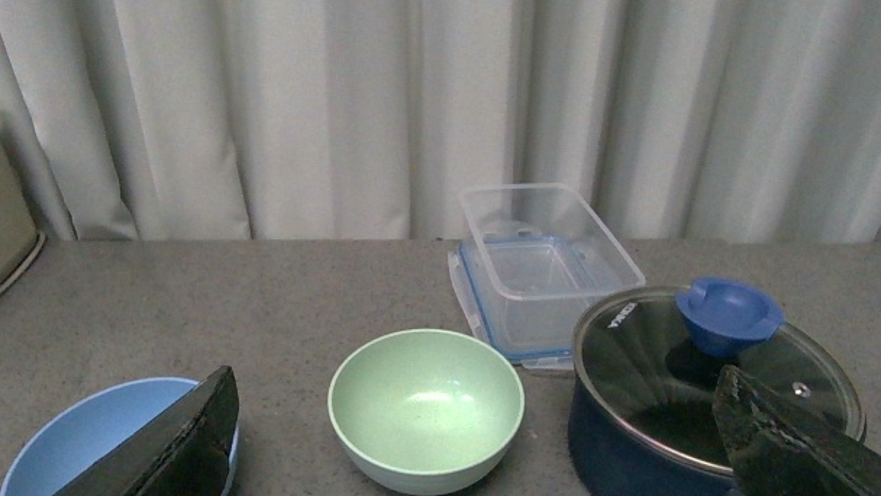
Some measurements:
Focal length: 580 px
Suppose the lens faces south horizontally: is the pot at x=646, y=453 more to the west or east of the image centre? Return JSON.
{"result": "west"}
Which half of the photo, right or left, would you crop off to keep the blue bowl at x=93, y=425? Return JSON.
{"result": "right"}
